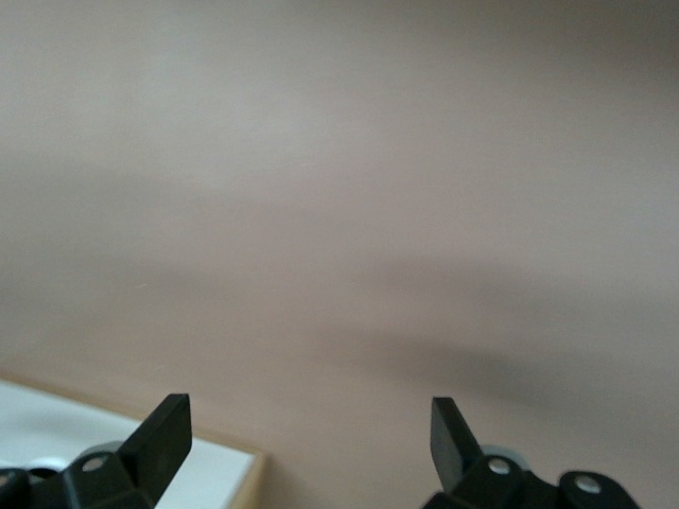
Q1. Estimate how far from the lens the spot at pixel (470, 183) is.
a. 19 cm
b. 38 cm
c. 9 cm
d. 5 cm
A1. b

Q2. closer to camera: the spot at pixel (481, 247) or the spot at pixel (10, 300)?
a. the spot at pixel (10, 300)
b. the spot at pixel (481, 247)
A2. b

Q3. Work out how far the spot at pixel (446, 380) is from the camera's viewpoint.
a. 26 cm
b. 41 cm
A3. b

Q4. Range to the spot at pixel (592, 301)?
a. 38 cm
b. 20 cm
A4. a

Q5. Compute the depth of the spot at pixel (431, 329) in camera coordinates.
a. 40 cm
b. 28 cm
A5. a

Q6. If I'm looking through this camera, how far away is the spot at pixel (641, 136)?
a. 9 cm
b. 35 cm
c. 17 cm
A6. b

